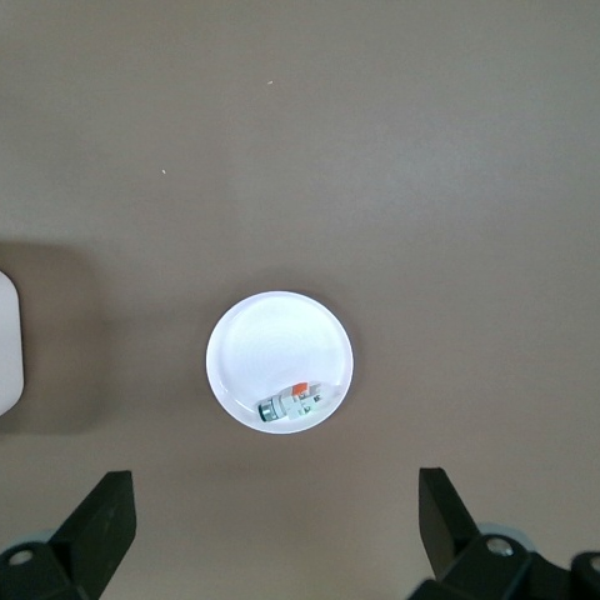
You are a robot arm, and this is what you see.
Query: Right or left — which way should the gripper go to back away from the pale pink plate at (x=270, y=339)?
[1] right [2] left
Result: [1]
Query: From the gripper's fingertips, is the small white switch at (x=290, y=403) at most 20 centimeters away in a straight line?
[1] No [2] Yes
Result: [1]
